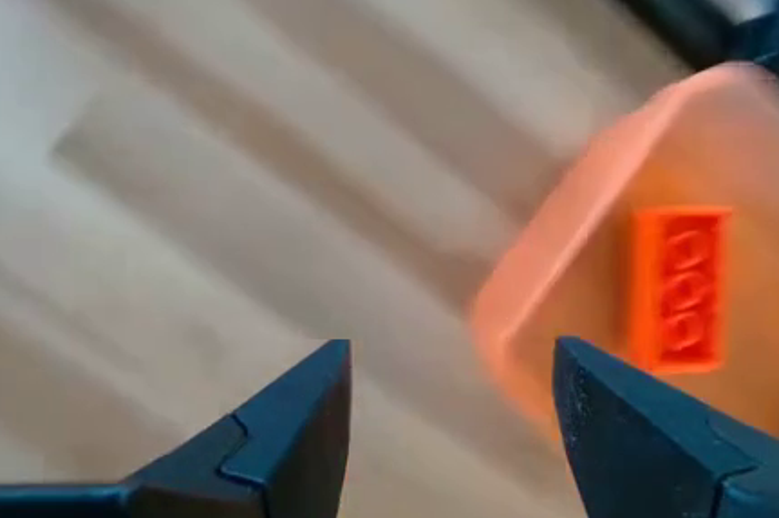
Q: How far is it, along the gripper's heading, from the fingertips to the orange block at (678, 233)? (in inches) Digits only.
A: 4.9
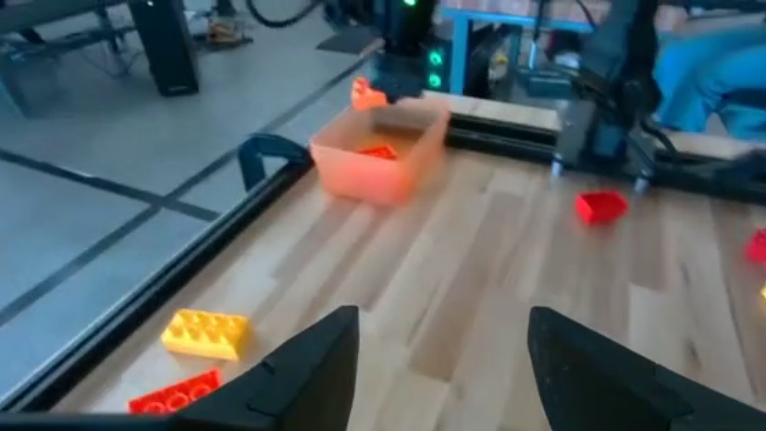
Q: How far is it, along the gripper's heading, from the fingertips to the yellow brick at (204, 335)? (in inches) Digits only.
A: 8.8
